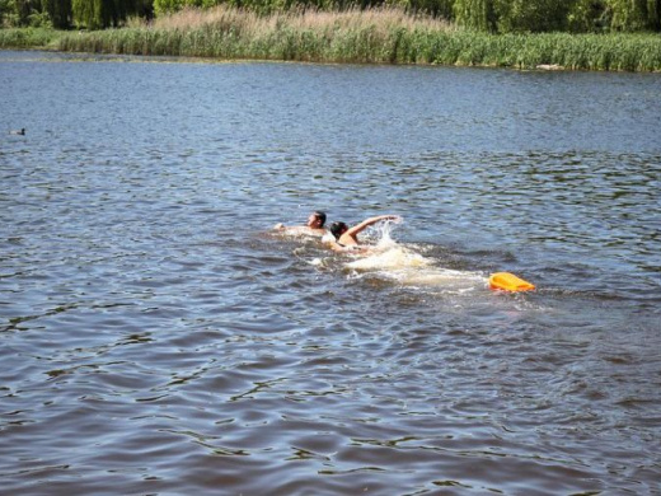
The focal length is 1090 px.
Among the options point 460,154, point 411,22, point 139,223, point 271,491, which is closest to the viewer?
point 271,491

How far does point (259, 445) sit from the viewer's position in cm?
846

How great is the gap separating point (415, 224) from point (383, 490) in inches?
435

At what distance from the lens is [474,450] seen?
8.42m

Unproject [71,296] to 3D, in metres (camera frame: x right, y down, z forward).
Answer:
(-3.08, 0.58, 12.99)

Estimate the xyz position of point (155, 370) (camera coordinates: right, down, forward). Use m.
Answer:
(-1.66, 1.16, 10.33)

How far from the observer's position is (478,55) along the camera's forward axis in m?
57.3

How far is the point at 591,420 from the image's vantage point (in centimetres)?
914

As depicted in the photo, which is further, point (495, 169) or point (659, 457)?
point (495, 169)

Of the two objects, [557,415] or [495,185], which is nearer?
[557,415]

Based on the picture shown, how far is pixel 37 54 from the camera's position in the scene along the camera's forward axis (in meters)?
69.2

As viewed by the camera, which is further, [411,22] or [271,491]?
[411,22]

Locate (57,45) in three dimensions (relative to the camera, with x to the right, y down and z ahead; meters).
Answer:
(-18.19, -13.53, 72.67)

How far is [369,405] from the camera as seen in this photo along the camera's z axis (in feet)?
30.9

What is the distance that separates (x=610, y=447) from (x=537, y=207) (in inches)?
474

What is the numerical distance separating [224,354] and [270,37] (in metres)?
51.0

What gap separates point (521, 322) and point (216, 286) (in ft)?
13.0

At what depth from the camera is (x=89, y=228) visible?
57.2 feet

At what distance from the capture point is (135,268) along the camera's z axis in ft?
48.0

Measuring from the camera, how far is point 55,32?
7765 centimetres

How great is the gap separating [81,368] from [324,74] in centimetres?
4250

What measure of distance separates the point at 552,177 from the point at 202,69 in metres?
33.8

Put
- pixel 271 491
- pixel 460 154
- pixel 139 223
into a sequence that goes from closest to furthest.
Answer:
pixel 271 491
pixel 139 223
pixel 460 154
